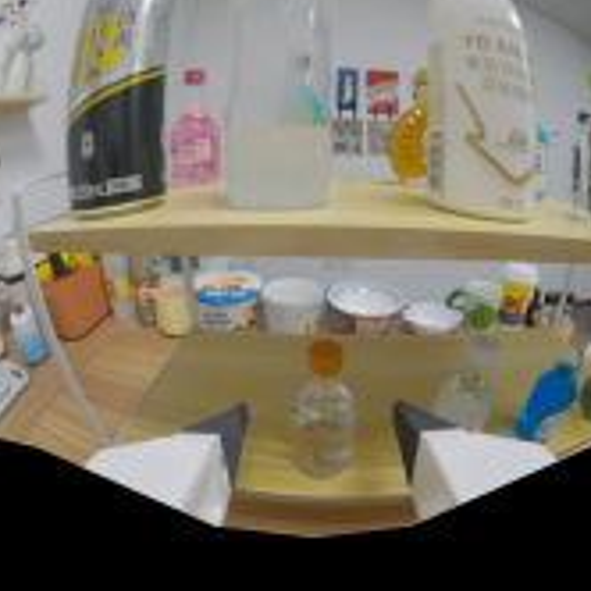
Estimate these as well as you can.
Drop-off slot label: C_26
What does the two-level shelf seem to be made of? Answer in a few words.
Light-coloured wood
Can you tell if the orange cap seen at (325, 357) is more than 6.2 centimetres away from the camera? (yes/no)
yes
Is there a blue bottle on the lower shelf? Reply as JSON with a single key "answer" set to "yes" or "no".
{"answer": "yes"}
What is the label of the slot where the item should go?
The item should go in the slot labelled C_26.
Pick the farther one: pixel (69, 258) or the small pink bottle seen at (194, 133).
pixel (69, 258)
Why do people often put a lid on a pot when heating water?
A lid keeps heat in, so the water boils faster.
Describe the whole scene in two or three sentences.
A gripper with two jaws reaches toward a clear bottle on the lower level of a pale shelf. Larger containers and bottles stand on the upper level, and a row of cups, bowls and tubs sits behind the shelf. The walls are light, with a couple of small posters on the back one.
